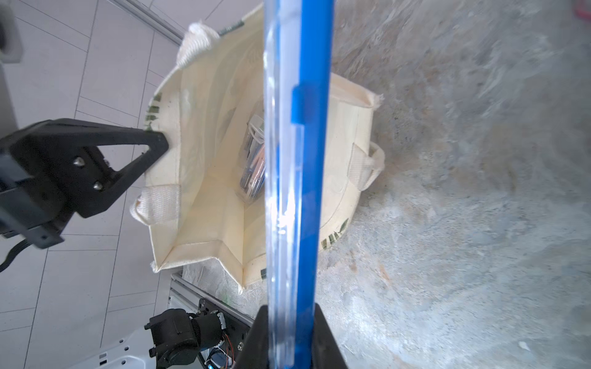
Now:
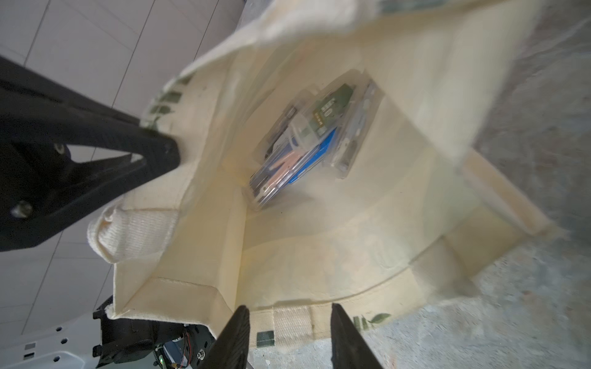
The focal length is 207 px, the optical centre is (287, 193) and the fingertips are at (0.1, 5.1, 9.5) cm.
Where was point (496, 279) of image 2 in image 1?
[430, 169]
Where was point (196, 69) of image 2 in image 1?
[160, 89]
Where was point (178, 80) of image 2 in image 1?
[154, 98]
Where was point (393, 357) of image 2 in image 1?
[382, 266]
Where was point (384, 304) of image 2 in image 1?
[344, 214]
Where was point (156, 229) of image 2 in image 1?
[168, 199]
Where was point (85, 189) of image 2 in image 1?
[124, 174]
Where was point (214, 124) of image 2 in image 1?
[182, 122]
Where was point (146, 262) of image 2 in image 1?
[169, 228]
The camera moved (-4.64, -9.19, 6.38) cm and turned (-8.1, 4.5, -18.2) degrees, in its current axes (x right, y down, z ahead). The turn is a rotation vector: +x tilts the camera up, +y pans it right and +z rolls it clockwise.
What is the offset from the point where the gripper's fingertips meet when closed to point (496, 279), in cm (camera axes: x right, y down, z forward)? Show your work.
Same point in image 1: (430, 169)
Lens distortion: small, but non-square pixels can throw off triangulation
Estimated depth ≈ 21.0 cm
Right of the camera ≈ 21.3 cm
Down from the camera ≈ 8.1 cm
Offset = (right, down, depth) - fingertips = (21.3, 8.1, 21.0) - (0.1, 5.1, 9.5) = (21.2, 3.0, 11.5) cm
Between the fingers? no
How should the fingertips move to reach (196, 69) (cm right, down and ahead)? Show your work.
Same point in image 1: (160, 89)
Lens distortion: small, but non-square pixels can throw off triangulation
Estimated depth ≈ 7.8 cm
Right of the camera ≈ -3.4 cm
Down from the camera ≈ -4.4 cm
Offset = (right, down, depth) - fingertips = (-3.4, -4.4, 7.8) - (0.1, 5.1, 9.5) = (-3.5, -9.5, -1.7) cm
Between the fingers? no
